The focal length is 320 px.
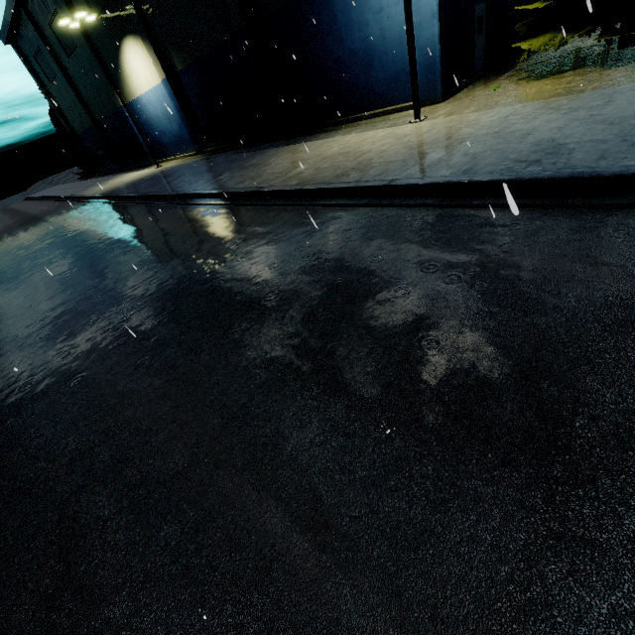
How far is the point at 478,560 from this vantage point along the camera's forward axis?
182 cm

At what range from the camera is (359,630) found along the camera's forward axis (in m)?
1.74

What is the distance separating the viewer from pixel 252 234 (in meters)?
7.29

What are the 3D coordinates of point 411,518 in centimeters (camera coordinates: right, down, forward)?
(61, 131, 207)

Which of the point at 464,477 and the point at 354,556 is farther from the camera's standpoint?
the point at 464,477

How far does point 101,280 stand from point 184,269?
106 inches

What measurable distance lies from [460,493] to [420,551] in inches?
17.6

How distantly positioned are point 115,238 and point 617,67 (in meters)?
16.4

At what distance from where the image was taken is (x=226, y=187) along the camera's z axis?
1116 cm

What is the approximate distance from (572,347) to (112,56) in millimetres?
37573

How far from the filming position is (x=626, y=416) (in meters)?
2.18

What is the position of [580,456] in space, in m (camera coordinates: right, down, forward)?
(1.72, 0.91, 2.07)

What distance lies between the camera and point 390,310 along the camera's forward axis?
379 cm

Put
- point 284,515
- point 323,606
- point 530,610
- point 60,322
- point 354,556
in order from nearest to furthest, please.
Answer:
point 530,610, point 323,606, point 354,556, point 284,515, point 60,322

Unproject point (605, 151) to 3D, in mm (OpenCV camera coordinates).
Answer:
(4383, -2527, 4828)

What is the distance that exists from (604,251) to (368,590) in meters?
4.06

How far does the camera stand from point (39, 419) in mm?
4098

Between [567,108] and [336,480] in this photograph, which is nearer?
[336,480]

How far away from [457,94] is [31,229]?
2493 centimetres

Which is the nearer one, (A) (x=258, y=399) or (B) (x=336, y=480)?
(B) (x=336, y=480)

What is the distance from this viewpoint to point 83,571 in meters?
2.42

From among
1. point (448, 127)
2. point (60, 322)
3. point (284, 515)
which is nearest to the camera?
point (284, 515)

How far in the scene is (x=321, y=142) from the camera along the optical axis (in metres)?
12.7
